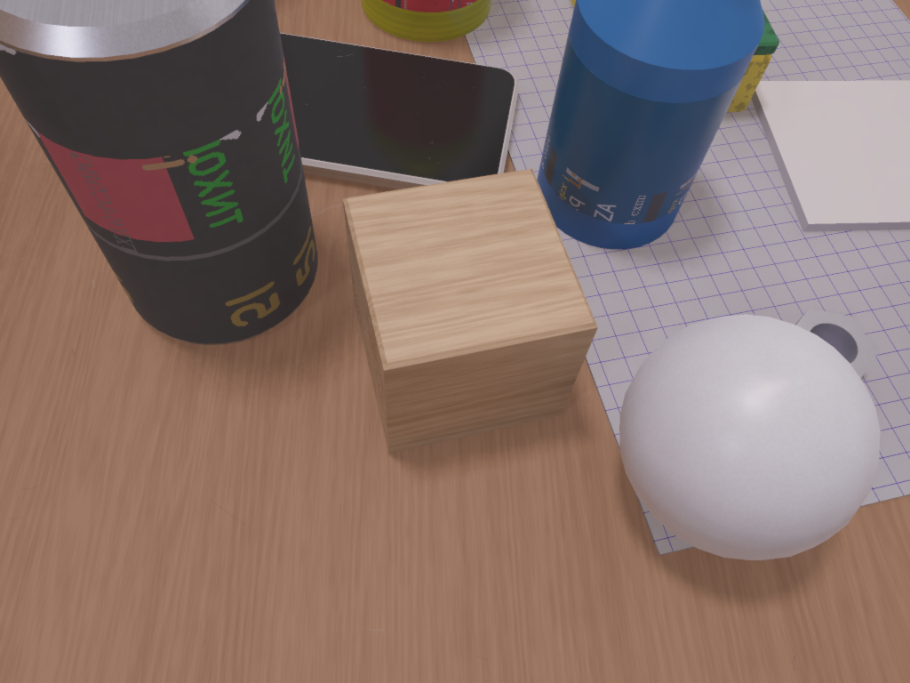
Query: Compute the depth of the block at (465, 307) in camera coordinates.
Result: Maybe 7.7 inches.
Query: Compute the depth of the point at (517, 395) in camera coordinates.
Result: Maybe 8.6 inches.
Query: Compute the depth of the point at (284, 304) in camera coordinates.
Result: Maybe 9.6 inches.
Query: Compute the depth of the point at (607, 108) in camera coordinates.
Result: Maybe 8.9 inches.
Query: Compute the depth of the ball at (749, 437) in camera coordinates.
Result: Maybe 6.8 inches.
Query: Compute the depth of the point at (474, 332) in camera coordinates.
Result: Maybe 7.5 inches.
Query: How far back from the lens is the point at (850, 109)?
Result: 12.5 inches.
Query: Estimate the distance between the camera and the point at (80, 132).
Result: Around 6.5 inches.
